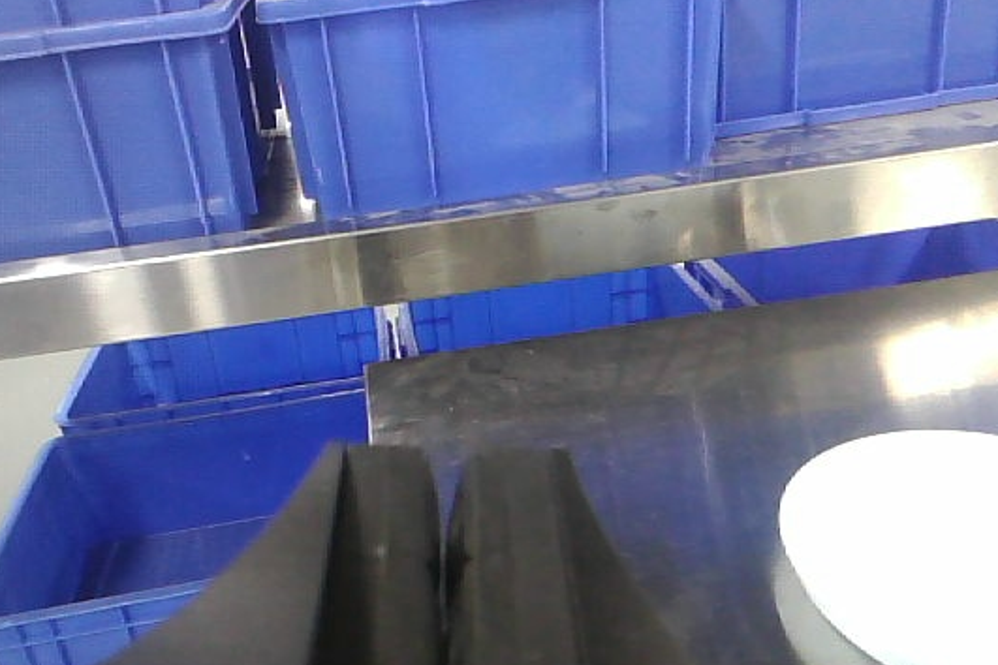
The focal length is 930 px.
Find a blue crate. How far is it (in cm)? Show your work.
Location: (562, 74)
Opposite edges: (285, 91), (717, 41)
Apparent size = sqrt((717 - 285)^2 + (91 - 41)^2) = 435 px
True size: about 31.6 cm
Depth = focal length * true size / apparent size = 930 * 31.6 / 435 = 67.6 cm
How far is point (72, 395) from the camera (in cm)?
119.8
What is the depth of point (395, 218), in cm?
67.1
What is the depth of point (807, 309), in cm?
68.1
